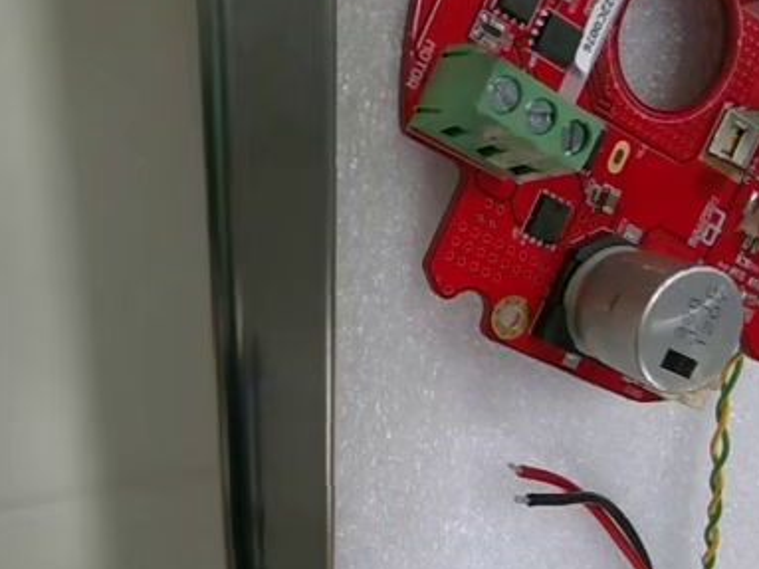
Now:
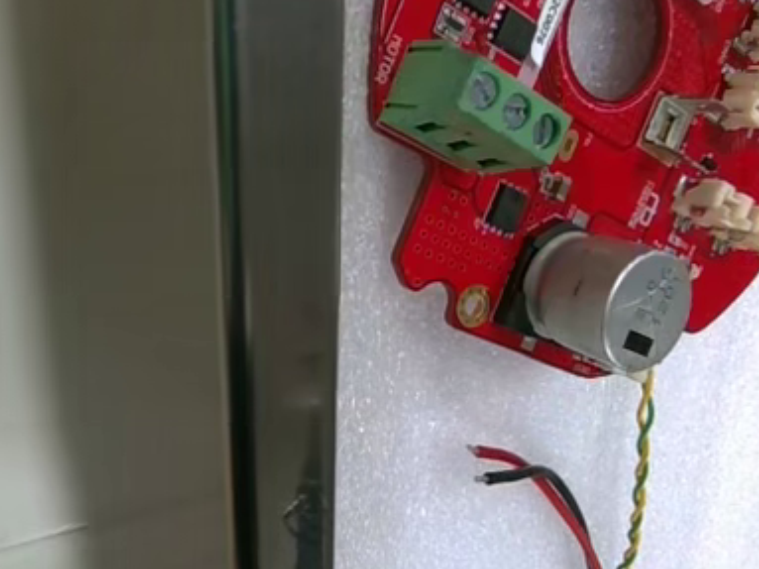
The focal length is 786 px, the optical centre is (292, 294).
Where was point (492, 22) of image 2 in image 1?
moved
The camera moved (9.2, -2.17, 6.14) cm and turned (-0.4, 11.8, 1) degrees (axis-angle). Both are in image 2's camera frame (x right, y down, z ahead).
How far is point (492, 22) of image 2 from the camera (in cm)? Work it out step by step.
Same point in image 1: it moved, so can't triangulate
Depth ≈ 12.9 cm
